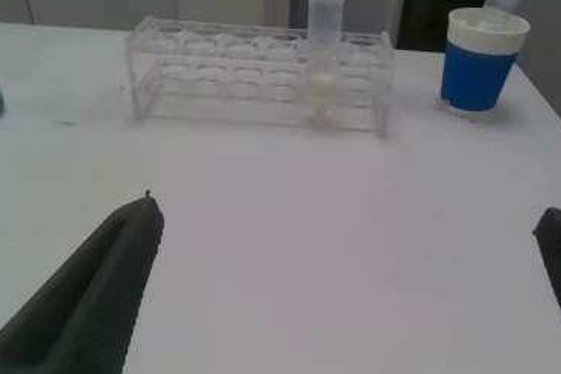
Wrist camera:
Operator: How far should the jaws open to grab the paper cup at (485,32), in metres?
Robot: Approx. 0.062m.
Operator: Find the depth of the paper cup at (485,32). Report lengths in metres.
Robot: Approx. 0.454m.
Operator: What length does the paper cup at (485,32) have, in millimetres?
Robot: Approx. 98mm.
